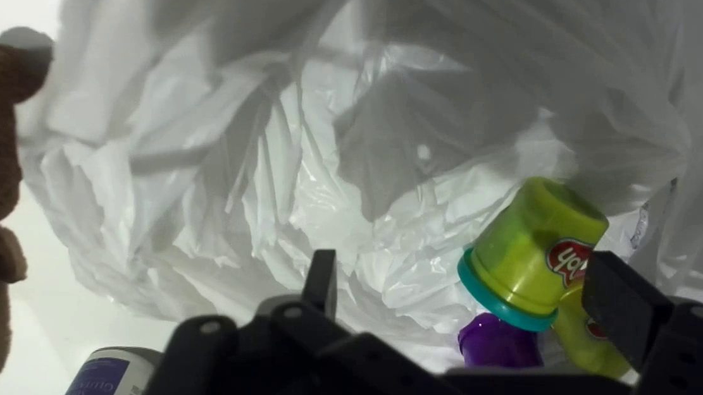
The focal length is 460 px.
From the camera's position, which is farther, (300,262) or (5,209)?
(300,262)

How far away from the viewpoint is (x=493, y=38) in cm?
17.6

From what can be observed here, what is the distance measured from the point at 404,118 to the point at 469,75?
31 millimetres

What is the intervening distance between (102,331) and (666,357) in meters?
0.294

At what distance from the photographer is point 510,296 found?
0.647ft

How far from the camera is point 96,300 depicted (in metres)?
0.271

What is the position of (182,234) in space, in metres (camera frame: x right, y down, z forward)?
(-0.077, 0.017, 0.216)

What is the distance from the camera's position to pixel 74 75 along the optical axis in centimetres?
18.4

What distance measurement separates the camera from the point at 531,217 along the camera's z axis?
7.59 inches

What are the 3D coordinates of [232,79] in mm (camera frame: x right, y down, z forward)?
(-46, -46, 185)

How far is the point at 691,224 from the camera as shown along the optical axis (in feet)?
0.682

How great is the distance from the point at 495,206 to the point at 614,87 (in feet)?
0.227

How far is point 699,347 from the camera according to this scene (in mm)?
90

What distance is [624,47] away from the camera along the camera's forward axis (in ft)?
0.575

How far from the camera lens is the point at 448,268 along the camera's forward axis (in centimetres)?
23.8

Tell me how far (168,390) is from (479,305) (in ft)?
0.644

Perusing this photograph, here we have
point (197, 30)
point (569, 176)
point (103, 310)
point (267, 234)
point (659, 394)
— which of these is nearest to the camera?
point (659, 394)

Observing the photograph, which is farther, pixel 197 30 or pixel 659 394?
pixel 197 30

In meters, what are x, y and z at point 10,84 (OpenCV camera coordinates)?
(-0.123, -0.041, 0.175)

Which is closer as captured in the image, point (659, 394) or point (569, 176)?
point (659, 394)

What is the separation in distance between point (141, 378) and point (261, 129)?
0.189m

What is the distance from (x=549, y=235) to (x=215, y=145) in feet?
0.474

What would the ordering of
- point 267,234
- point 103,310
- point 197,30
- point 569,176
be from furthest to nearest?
1. point 103,310
2. point 267,234
3. point 569,176
4. point 197,30
